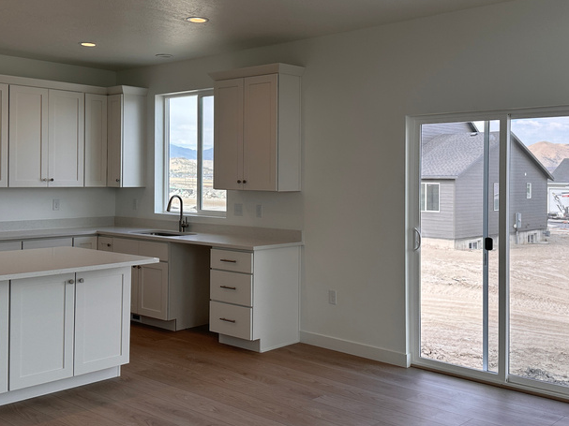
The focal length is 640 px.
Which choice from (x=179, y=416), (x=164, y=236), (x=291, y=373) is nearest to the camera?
(x=179, y=416)

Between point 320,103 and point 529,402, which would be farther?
point 320,103

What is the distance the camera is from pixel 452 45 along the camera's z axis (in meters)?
4.45

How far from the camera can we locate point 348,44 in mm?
5054

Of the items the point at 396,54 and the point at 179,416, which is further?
the point at 396,54

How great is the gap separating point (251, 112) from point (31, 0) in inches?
76.6

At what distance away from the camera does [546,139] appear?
4.09 m

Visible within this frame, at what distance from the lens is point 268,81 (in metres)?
5.27

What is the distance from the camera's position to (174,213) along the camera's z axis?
6.61 meters

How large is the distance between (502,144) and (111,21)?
2971 millimetres

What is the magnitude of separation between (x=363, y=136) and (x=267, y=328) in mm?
1718

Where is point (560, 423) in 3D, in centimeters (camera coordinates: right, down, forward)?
(156, 119, 372)

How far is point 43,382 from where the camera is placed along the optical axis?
3943mm

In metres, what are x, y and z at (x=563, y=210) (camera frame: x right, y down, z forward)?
(1.75, -0.02, 4.05)

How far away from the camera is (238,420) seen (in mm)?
3732

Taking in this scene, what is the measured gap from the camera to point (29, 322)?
3839mm

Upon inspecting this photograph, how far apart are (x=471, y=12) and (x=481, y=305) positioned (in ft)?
6.61

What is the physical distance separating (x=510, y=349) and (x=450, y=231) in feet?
2.86

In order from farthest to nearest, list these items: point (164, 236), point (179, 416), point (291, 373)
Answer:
point (164, 236)
point (291, 373)
point (179, 416)

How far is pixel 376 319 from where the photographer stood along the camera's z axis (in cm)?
499

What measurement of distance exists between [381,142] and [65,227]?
3.64 meters

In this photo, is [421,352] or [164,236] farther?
[164,236]

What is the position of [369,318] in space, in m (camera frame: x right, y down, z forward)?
(0.66, 0.81, 5.04)
